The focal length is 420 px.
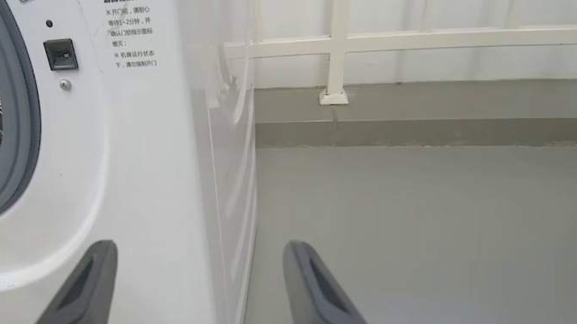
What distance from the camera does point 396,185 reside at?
0.92 m

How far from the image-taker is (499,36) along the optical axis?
1054 mm

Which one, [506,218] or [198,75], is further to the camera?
[506,218]

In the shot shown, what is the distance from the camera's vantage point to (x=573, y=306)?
2.172 feet

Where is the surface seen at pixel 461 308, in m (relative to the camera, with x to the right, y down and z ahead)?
(0.240, 0.209, 0.652)

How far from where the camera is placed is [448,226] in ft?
2.67

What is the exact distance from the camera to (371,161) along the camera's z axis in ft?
3.30

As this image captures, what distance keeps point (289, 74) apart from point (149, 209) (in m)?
0.86

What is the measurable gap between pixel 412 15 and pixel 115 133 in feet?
3.02

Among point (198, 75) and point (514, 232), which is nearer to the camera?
point (198, 75)

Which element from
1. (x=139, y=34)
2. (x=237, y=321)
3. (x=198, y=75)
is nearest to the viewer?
(x=139, y=34)

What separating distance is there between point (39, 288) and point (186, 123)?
24.0cm

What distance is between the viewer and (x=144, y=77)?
10.25 inches

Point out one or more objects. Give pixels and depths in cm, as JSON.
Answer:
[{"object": "white railing", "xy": [341, 32], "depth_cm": 101.9}]

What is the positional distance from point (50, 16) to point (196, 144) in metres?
0.13

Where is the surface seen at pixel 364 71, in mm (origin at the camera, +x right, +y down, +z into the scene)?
(186, -229, 1157)

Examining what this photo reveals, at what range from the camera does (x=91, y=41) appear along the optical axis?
0.25m

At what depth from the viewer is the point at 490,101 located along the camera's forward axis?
3.645 feet
